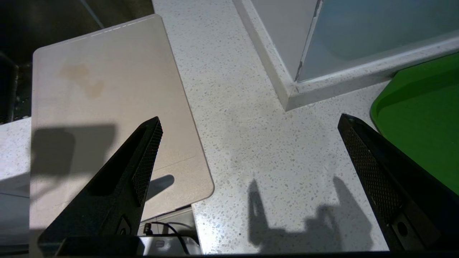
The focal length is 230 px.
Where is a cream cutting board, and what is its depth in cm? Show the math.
Location: (100, 107)
Edges: (30, 152), (188, 105)
Span in the image = sqrt((188 - 30)^2 + (152 - 105)^2) = 165 px
Actual span ≈ 25.3 cm
Distance = focal length * actual span / span in the image = 230 * 25.3 / 165 = 35.3 cm
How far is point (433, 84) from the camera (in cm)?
34.9
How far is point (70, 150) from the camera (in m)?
0.350
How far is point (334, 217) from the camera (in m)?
0.288
